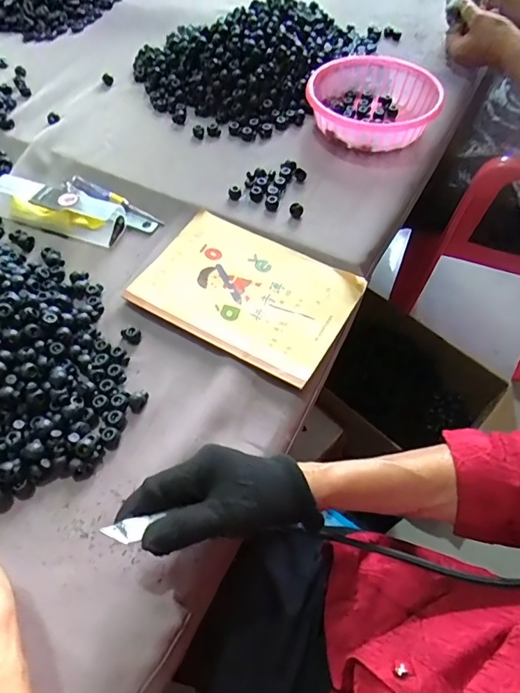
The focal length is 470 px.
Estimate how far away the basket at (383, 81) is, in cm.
60.1
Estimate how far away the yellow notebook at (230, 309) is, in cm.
47.7
